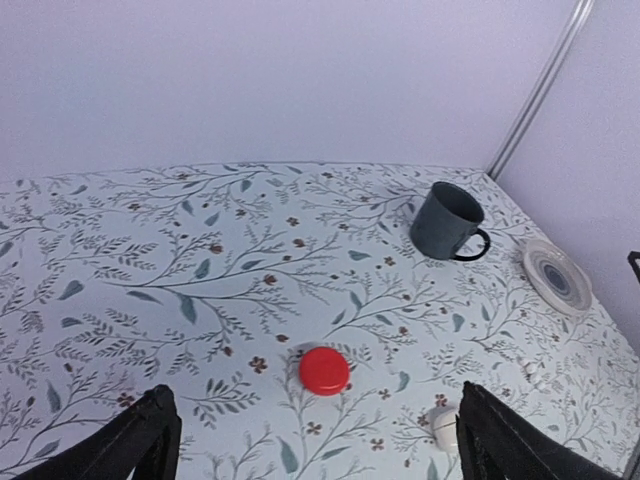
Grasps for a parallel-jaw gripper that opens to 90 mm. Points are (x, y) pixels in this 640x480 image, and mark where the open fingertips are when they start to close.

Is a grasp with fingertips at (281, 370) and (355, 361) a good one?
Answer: Yes

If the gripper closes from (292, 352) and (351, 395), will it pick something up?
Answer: Yes

